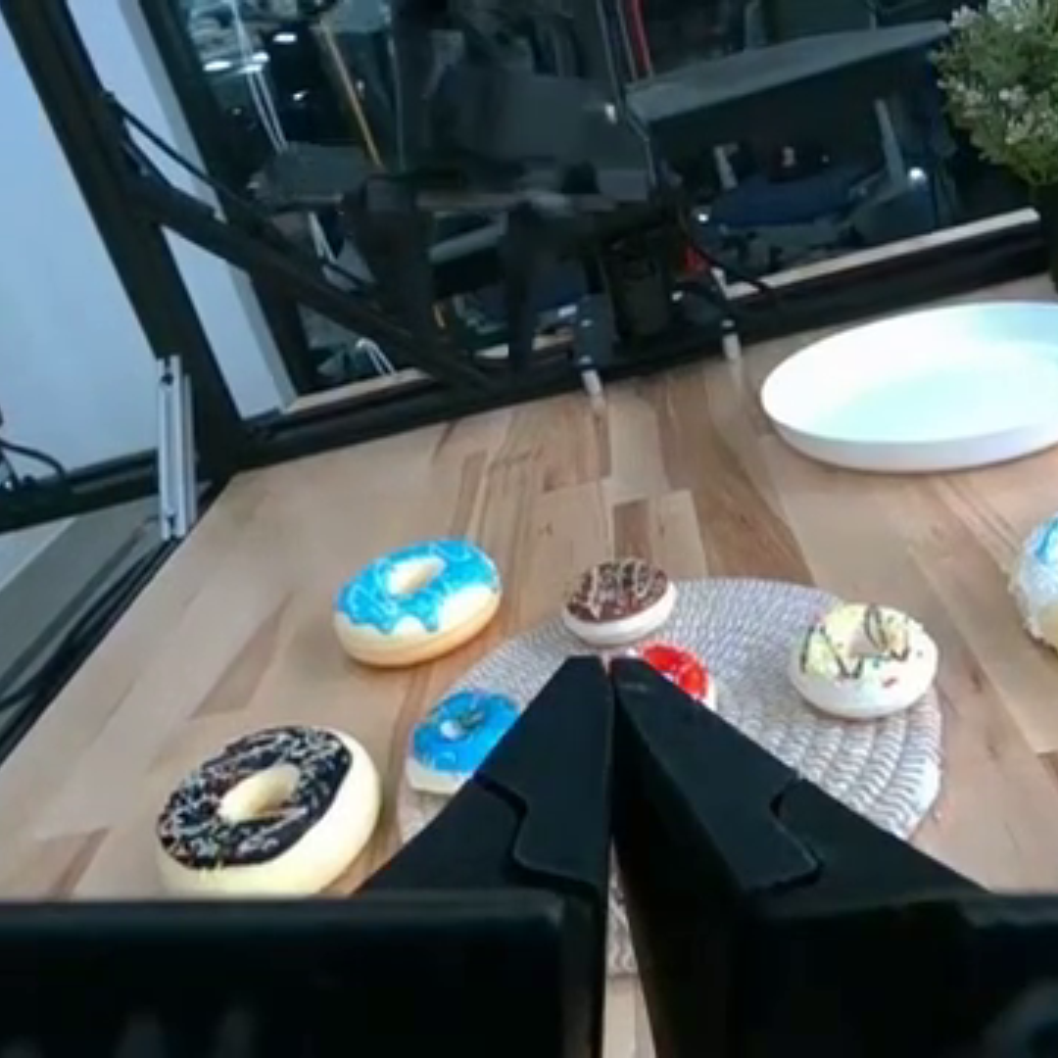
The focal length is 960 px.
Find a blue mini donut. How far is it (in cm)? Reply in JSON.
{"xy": [465, 724], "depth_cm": 34.9}
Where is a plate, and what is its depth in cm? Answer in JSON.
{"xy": [956, 386], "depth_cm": 53.1}
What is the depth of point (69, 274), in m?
3.078
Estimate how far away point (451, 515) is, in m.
0.593
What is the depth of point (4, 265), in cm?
289.7
